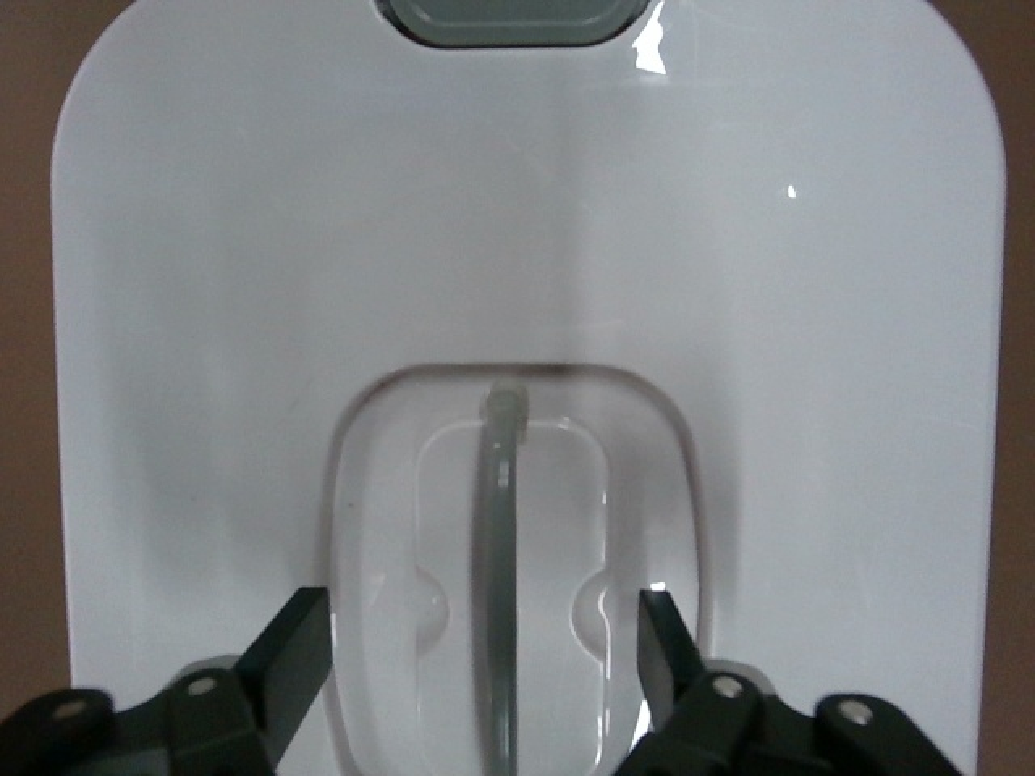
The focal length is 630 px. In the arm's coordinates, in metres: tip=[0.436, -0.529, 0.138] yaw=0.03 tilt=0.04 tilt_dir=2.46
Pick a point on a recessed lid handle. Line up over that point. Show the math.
Recessed lid handle: at (498, 534)
Going straight down, the gripper lands at: (483, 631)
Offset right in the image ≈ 0.006 m
Offset up in the image ≈ 0.029 m
Image right, in the arm's axes = (cos(yaw), sin(yaw)) = (cos(0.03), sin(0.03)) = (1.000, 0.030)
Image up, in the arm's axes = (-sin(yaw), cos(yaw)) = (-0.030, 1.000)
Move = offset right × image right + offset up × image up = 0.006 × (1.000, 0.030) + 0.029 × (-0.030, 1.000) = (0.005, 0.029) m
New position = tip + move = (0.436, -0.529) + (0.005, 0.029) = (0.441, -0.500) m
Length of the move = √(0.005² + 0.029²) = 0.029 m
Already lined up (within 0.02 m)? 0.029 ≥ 0.02, so no
